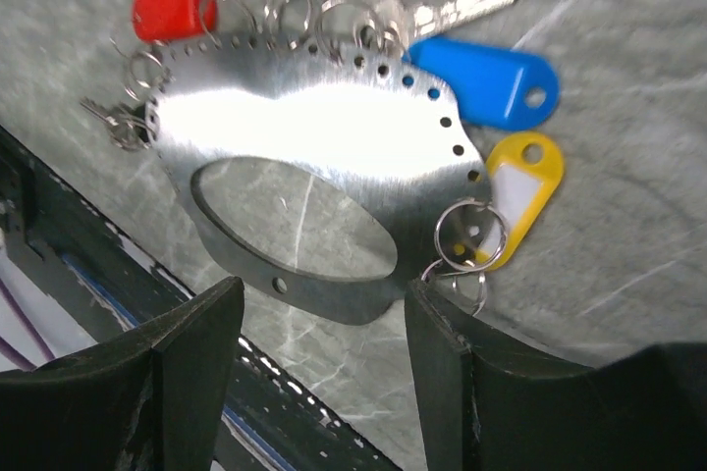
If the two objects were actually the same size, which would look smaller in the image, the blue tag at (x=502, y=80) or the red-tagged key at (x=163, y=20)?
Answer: the red-tagged key
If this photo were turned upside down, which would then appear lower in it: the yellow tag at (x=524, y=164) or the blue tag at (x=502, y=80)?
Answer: the blue tag
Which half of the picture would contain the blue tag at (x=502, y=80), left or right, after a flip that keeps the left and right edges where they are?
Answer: right
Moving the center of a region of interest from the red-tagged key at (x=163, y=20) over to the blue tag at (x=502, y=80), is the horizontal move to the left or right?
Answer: right
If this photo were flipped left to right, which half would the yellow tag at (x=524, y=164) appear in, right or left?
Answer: left
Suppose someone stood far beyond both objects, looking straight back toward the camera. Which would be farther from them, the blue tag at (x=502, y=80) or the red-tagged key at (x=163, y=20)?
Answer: the blue tag
